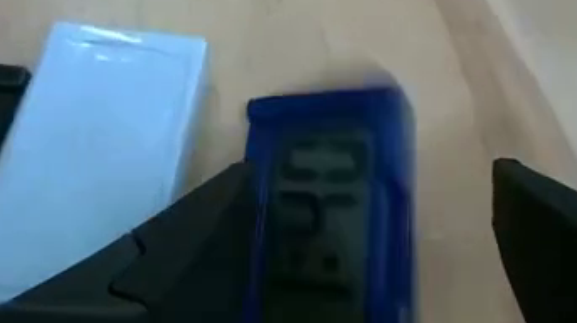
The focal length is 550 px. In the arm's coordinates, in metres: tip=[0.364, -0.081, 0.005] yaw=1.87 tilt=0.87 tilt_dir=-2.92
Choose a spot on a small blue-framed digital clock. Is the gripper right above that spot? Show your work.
Small blue-framed digital clock: at (330, 301)
Spot straight below the gripper: (387, 194)
Error right in the picture ~ -0.011 m
Error up in the picture ~ -0.020 m
Picture right, in the arm's axes = (cos(yaw), sin(yaw)) = (cos(1.87), sin(1.87)) = (-0.295, 0.956)
Picture up, in the arm's axes = (-sin(yaw), cos(yaw)) = (-0.956, -0.295)
Move = error right * picture right + error up * picture up = -0.011 * (-0.295, 0.956) + (-0.020) * (-0.956, -0.295) = (0.022, -0.005) m
Target = tip + move = (0.364, -0.081) + (0.022, -0.005) = (0.386, -0.086) m
Distance to move = sqrt(0.022**2 + (-0.005)**2) = 0.023 m
Lined up (within 0.02 m)? 0.023 >= 0.02, so no
